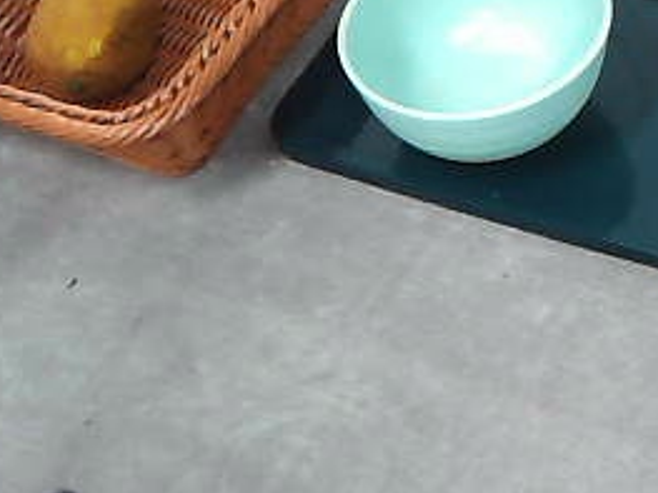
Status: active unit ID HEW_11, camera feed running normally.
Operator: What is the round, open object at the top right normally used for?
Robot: It is normally used for holding or serving food.
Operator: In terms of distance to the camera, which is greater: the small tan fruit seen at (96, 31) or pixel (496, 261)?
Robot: Out of the small tan fruit seen at (96, 31) and pixel (496, 261), the one further from the camera is the small tan fruit seen at (96, 31).
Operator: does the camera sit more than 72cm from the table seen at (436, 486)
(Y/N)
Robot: N.
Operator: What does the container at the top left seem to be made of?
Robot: Woven wicker
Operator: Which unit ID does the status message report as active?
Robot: HEW_11
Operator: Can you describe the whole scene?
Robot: A brown woven basket holding a yellowish-brown, fruit-like item sits at the top left, and a light teal bowl rests on a dark mat or board at the top right. Both are on a mottled grey surface, which is mostly empty in the lower part of the view.
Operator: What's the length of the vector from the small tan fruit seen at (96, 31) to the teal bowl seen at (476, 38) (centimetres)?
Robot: As the crow flies, the small tan fruit seen at (96, 31) to the teal bowl seen at (476, 38) is 17.9cm.
